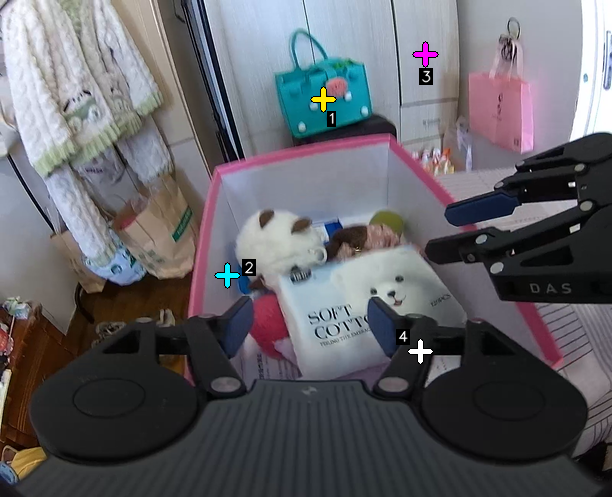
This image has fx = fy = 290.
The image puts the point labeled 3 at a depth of 938 mm.
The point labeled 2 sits 256 mm from the camera.
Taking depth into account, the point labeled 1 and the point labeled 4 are 884 mm apart.
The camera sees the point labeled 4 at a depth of 74 mm.
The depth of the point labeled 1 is 827 mm.
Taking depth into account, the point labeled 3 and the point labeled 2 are 1189 mm apart.
